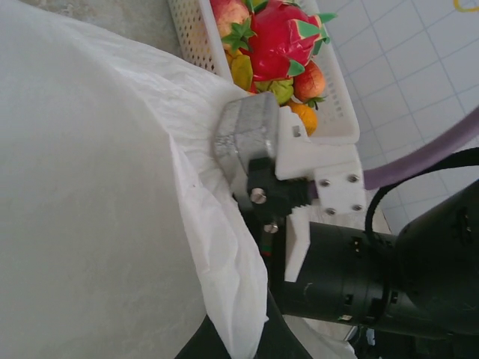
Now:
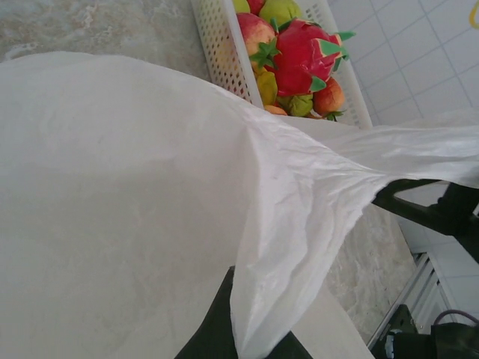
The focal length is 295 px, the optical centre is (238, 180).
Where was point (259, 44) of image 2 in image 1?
[232, 25]
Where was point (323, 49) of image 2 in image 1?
[301, 31]
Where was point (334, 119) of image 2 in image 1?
[315, 105]
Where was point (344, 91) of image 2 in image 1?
[325, 76]
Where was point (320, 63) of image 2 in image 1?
[298, 45]
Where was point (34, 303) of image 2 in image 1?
out of view
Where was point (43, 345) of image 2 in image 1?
out of view
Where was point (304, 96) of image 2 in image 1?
[284, 82]
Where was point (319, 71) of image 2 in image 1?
[298, 54]
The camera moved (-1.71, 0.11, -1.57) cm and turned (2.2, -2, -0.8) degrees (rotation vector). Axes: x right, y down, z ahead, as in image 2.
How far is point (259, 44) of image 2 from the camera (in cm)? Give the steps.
Match in image 1: (232, 25)
Lens distortion: small
With the camera's turn undone = (232, 25) rotated by (-2.2, 2, 0.8) degrees = (244, 39)
Shift in x = 244 - 259 = -15 px
Pixels from centre = 244 - 238 = 6 px
Depth = (focal length × move right - pixels from centre × move ahead) / shift = (295 × (-1.71) - 6 × (-1.57)) / (-15) = (-504.45 - (-9.42)) / (-15) = -495.03 / (-15) = 33.0 cm
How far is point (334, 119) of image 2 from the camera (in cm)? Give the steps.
Match in image 1: (315, 105)
Lens distortion: small
With the camera's turn undone = (315, 105) rotated by (-2.2, 2, 0.8) degrees = (326, 117)
Shift in x = 326 - 334 = -8 px, too small to triangulate
Depth by eye ≈ 48.0 cm
